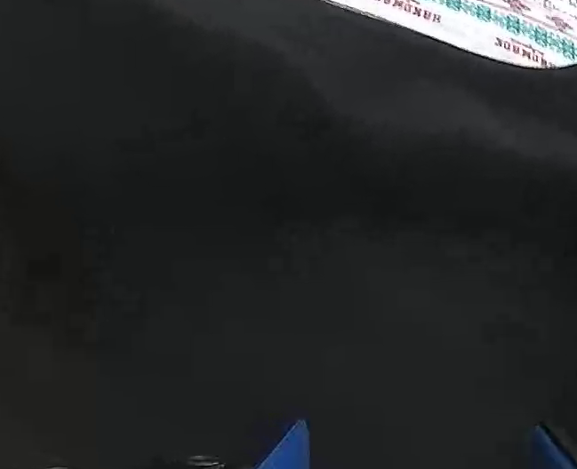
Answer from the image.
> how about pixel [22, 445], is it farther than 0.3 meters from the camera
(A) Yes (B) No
B
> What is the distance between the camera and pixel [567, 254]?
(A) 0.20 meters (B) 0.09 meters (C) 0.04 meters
A
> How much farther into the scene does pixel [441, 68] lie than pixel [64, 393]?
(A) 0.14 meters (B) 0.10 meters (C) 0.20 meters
B
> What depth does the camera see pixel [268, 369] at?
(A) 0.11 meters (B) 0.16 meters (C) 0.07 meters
B
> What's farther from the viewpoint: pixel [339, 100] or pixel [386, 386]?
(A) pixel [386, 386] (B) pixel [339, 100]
B
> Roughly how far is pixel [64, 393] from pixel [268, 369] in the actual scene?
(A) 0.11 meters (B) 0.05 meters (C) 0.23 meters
B
